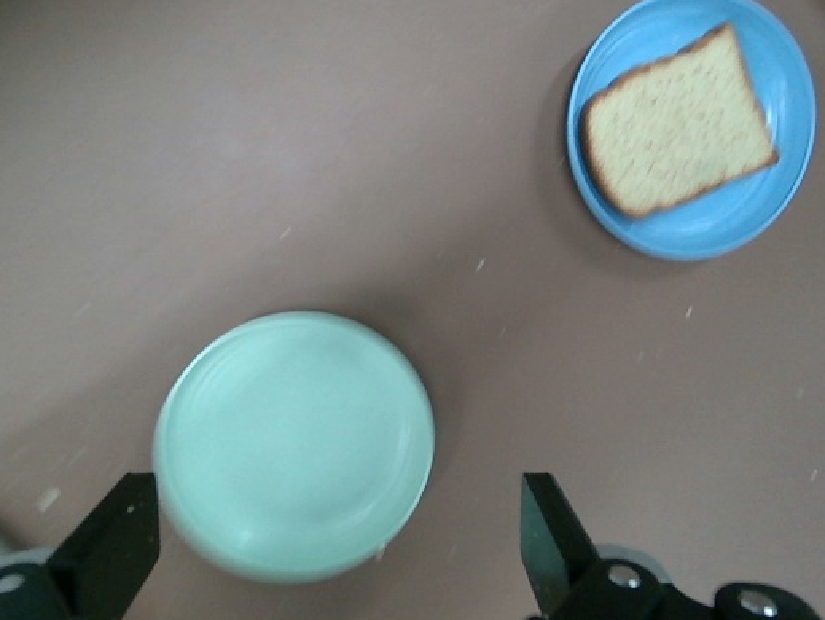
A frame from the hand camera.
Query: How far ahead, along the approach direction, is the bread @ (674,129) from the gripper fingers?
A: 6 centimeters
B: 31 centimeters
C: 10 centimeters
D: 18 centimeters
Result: B: 31 centimeters
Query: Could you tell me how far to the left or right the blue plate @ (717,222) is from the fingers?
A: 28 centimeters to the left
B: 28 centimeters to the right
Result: B: 28 centimeters to the right
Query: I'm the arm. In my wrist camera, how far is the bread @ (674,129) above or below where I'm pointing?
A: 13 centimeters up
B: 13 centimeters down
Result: A: 13 centimeters up
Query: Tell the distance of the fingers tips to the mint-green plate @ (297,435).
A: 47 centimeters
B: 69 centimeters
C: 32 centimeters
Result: C: 32 centimeters
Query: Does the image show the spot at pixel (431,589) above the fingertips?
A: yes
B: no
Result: B: no
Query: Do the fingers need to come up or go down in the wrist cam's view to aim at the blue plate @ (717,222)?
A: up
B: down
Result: A: up
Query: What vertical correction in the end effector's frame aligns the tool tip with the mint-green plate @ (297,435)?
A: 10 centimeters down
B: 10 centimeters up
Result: A: 10 centimeters down
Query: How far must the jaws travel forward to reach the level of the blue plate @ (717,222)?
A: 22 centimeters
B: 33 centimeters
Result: B: 33 centimeters
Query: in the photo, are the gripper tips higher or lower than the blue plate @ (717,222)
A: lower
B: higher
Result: A: lower
